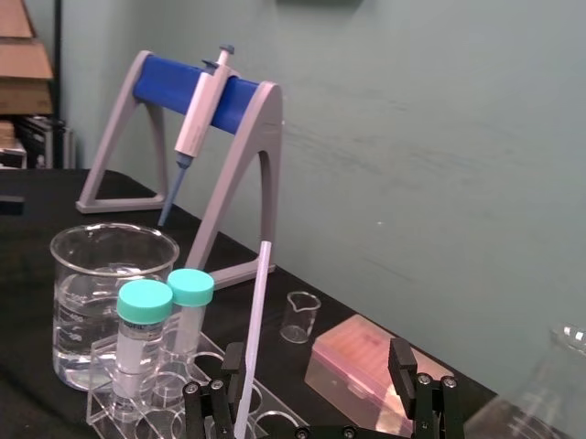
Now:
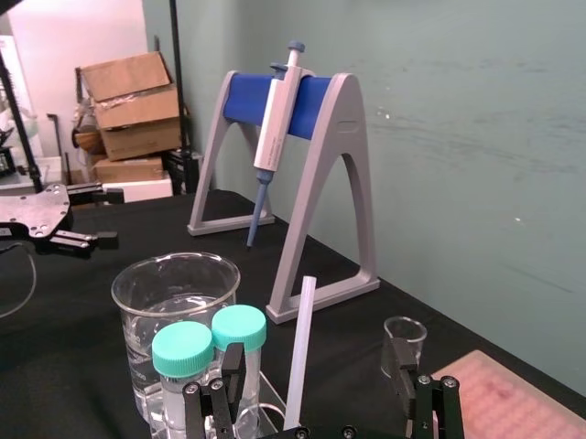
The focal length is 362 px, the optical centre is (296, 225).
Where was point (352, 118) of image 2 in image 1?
[273, 122]
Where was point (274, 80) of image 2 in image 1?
[203, 74]
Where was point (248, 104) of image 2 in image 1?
[165, 89]
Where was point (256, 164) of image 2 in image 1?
[178, 148]
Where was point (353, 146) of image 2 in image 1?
[271, 146]
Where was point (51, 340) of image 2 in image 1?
out of view
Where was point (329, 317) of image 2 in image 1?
[236, 293]
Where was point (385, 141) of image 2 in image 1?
hidden
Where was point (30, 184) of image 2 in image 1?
out of view
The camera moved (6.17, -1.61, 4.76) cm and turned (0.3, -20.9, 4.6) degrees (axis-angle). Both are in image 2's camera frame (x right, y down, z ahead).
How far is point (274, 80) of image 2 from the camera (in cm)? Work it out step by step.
Match in image 1: (203, 74)
Lens distortion: small
Without the rotation = (203, 74) rotated by (-0.3, 20.9, -4.6) degrees = (326, 83)
Parallax in x = 326 - 274 = 52 px
Pixels from centre = 326 - 296 = 30 px
Depth = (focal length * move right - pixels from centre * move ahead) / parallax = (362 * 6.17 - 30 * 4.76) / 52 = (2233.54 - 142.8) / 52 = 2090.74 / 52 = 40.2 cm
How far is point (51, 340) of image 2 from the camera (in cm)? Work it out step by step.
Match in image 1: out of view, so can't triangulate
Estimated depth ≈ 37.8 cm
